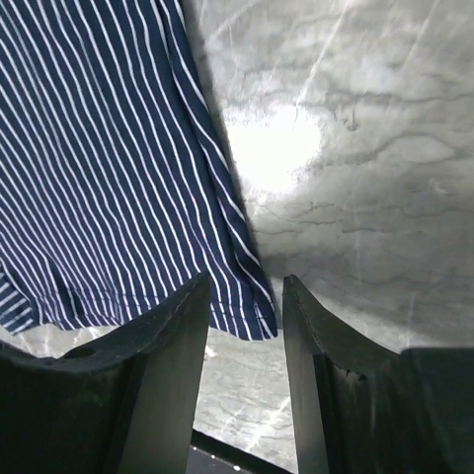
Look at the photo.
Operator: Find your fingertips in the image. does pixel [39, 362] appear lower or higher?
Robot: lower
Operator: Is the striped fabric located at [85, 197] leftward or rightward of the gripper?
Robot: left
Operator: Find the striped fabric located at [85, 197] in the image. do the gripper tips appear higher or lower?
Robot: lower
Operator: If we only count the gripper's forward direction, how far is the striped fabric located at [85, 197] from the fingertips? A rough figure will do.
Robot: 5 cm
